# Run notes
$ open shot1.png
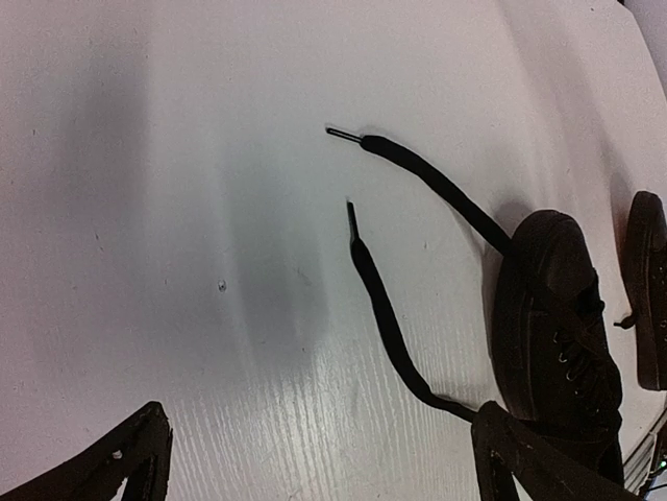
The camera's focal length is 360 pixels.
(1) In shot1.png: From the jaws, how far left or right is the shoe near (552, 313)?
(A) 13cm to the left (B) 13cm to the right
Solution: (B) 13cm to the right
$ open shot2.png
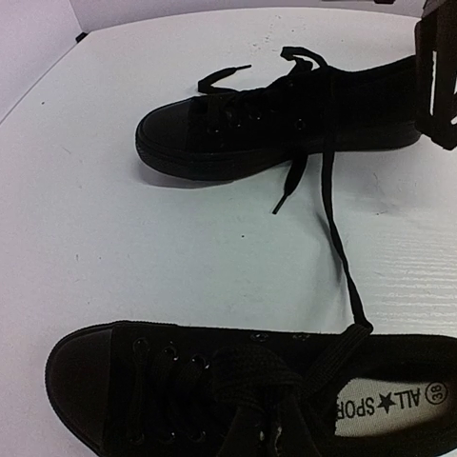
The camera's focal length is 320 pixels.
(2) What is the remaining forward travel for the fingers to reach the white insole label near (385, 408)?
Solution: 2cm
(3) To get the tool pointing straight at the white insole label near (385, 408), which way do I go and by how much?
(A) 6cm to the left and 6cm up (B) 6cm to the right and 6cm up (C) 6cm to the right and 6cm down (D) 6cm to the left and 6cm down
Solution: (C) 6cm to the right and 6cm down
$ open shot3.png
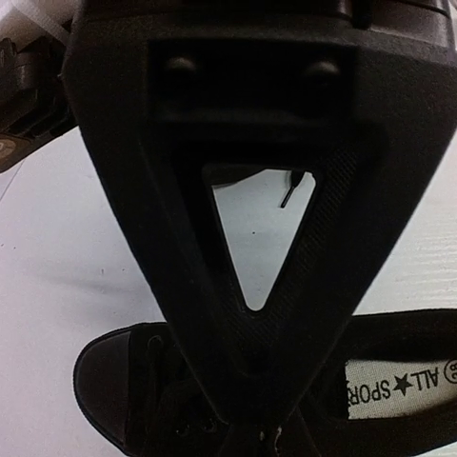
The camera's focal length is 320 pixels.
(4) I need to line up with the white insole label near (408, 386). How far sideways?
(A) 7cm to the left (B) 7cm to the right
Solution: (B) 7cm to the right
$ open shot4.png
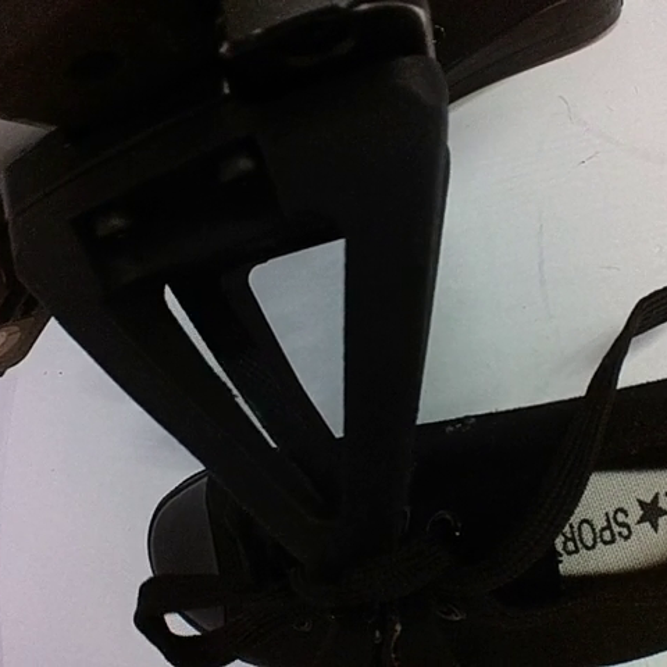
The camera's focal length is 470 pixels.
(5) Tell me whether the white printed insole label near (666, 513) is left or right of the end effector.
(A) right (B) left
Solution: (A) right
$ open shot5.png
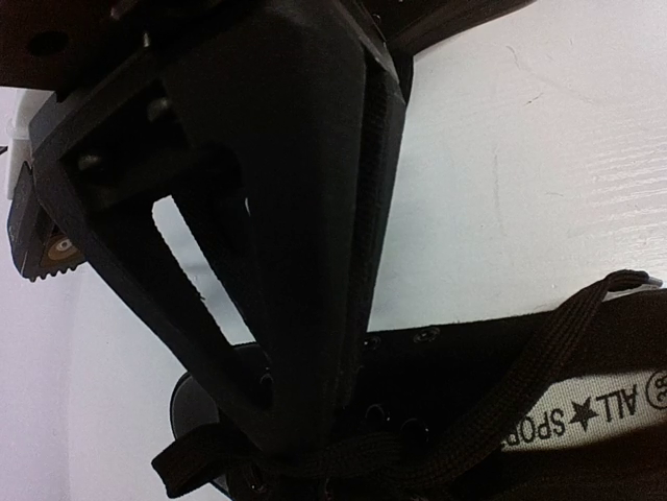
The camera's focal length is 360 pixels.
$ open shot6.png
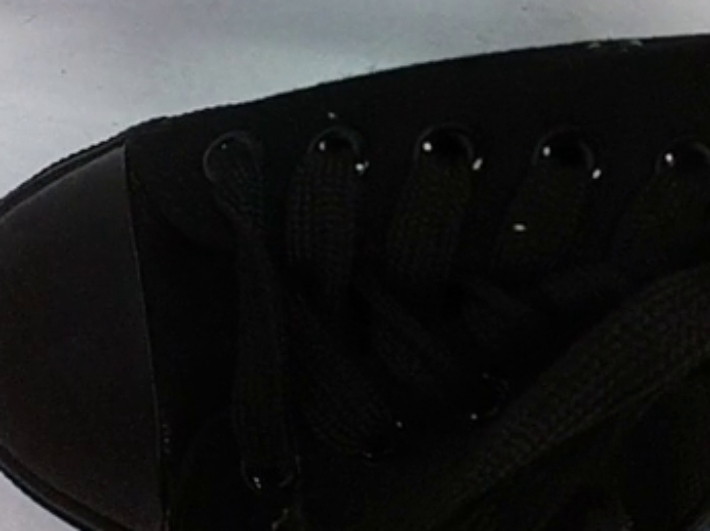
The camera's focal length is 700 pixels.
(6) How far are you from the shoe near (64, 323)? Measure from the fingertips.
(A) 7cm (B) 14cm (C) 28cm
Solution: (A) 7cm
